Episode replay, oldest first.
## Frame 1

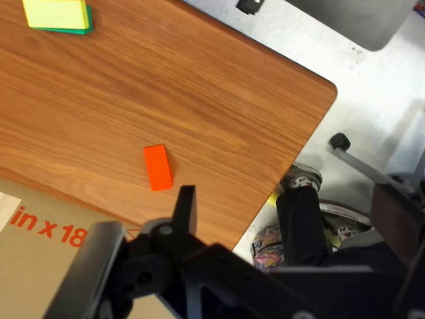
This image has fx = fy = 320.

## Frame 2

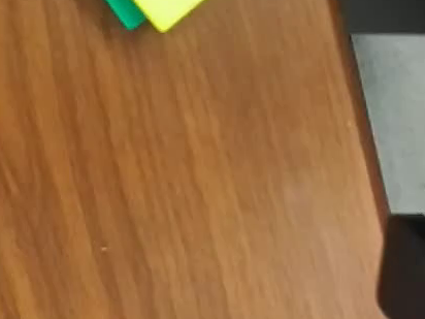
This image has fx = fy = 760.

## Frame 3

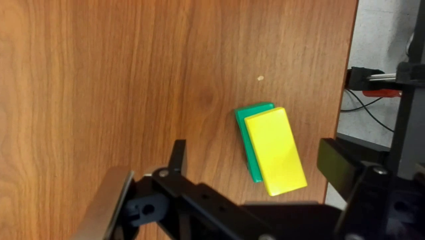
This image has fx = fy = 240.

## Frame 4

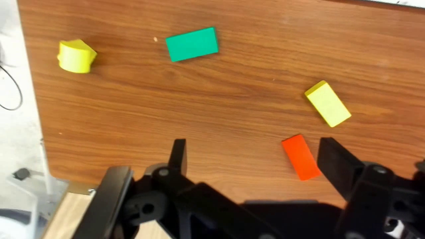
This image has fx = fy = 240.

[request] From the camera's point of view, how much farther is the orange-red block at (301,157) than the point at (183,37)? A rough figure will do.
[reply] 83 mm
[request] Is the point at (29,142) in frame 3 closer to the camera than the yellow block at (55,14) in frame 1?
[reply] yes
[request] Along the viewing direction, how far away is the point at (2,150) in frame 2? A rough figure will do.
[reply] 284 mm
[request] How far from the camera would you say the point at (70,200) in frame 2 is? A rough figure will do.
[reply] 290 mm
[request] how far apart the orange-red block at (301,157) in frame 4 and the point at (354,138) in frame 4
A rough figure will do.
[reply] 79 mm
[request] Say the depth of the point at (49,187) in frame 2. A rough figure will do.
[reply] 288 mm
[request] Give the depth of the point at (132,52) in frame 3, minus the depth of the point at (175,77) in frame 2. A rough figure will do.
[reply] -71 mm
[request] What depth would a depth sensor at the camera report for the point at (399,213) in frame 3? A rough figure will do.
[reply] 115 mm
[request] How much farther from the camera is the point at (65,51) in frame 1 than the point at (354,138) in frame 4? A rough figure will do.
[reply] 70 mm
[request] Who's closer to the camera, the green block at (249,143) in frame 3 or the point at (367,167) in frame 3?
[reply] the point at (367,167) in frame 3
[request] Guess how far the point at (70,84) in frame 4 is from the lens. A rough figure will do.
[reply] 364 mm
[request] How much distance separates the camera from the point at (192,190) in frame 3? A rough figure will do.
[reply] 95 mm
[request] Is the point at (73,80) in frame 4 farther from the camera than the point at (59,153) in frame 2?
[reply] yes
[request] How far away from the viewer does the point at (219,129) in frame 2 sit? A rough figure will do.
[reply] 291 mm
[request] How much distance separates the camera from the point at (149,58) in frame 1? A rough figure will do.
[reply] 420 mm
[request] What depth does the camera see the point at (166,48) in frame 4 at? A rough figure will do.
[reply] 326 mm
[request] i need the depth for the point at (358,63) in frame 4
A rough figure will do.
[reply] 310 mm
